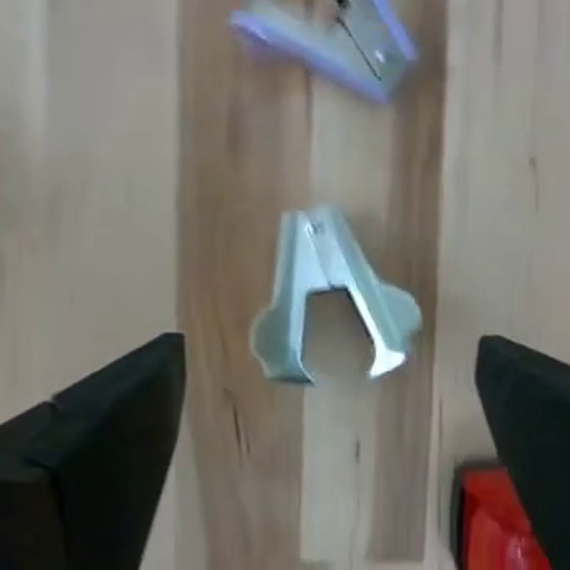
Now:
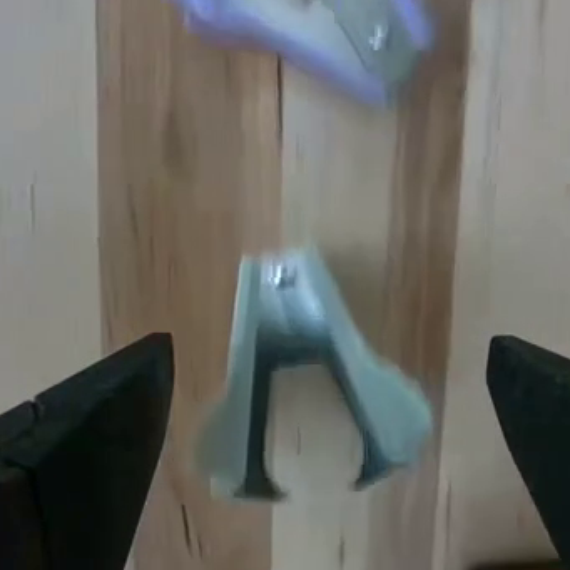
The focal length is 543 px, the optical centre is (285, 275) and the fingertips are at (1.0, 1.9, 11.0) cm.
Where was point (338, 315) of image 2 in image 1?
[354, 252]
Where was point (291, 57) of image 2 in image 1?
[319, 72]
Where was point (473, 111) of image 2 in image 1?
[451, 110]
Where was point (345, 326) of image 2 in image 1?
[359, 261]
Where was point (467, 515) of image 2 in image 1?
[455, 423]
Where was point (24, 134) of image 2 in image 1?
[125, 133]
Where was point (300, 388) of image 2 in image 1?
[326, 306]
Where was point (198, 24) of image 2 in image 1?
[252, 49]
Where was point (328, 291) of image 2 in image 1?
[347, 236]
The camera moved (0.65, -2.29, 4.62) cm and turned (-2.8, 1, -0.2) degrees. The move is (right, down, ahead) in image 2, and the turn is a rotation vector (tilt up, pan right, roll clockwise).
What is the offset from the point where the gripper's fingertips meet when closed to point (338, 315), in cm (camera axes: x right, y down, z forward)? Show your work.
Match in image 1: (354, 252)
Lens distortion: small
With the camera's turn undone = (354, 252) rotated by (2.8, -1, 0.2) degrees = (345, 226)
Disparity in y = 226 - 315 = -89 px
Pixels from centre = 226 - 275 = -49 px
Depth = (focal length × move down - pixels from centre × move ahead) / disparity = (543 × (-2.29) - (-49) × 4.62) / (-89) = (-1243.47 - (-226.38)) / (-89) = -1017.09 / (-89) = 11.4 cm
Right of the camera = (x - centre x) × depth / focal length = (338 - 285) × 11.4 / 543 = 1.1 cm
Down from the camera = (y - centre y) × depth / focal length = (315 - 275) × 11.4 / 543 = 0.8 cm
From the fingertips = (right, down, depth) - fingertips = (1.1, 0.8, 11.4) - (1.0, 1.9, 11.0) = (0.1, -1.1, 0.4) cm
Would the fingertips close on that exact spot? maybe
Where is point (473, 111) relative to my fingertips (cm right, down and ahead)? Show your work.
Match in image 1: (451, 110)
Lens distortion: small
With the camera's turn undone = (451, 110) rotated by (2.8, -1, 0.2) degrees = (444, 82)
Disparity in x = 444 - 473 = -29 px
Pixels from centre = 444 - 285 = 159 px
Depth = (focal length × move right - pixels from centre × move ahead) / disparity = (543 × 0.65 - 159 × 4.62) / (-29) = (352.95 - 734.58) / (-29) = -381.63 / (-29) = 13.2 cm
Right of the camera = (x - centre x) × depth / focal length = (473 - 285) × 13.2 / 543 = 4.6 cm
Down from the camera = (y - centre y) × depth / focal length = (111 - 275) × 13.2 / 543 = -4.0 cm
From the fingertips = (right, down, depth) - fingertips = (4.6, -4.0, 13.2) - (1.0, 1.9, 11.0) = (3.6, -5.9, 2.2) cm
Would the fingertips close on that exact spot? no
